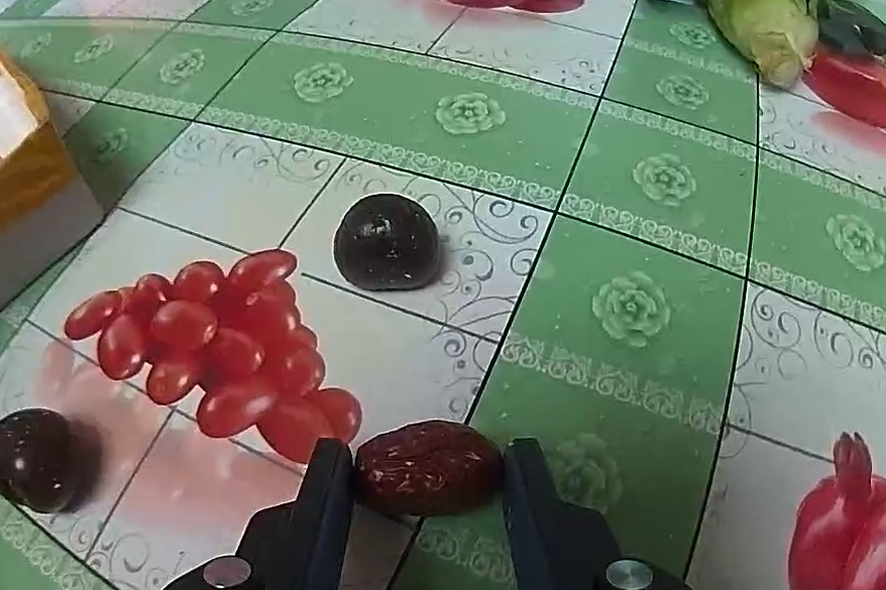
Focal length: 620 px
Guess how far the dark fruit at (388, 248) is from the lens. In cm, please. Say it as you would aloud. fifteen centimetres
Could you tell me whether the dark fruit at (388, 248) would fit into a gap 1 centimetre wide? no
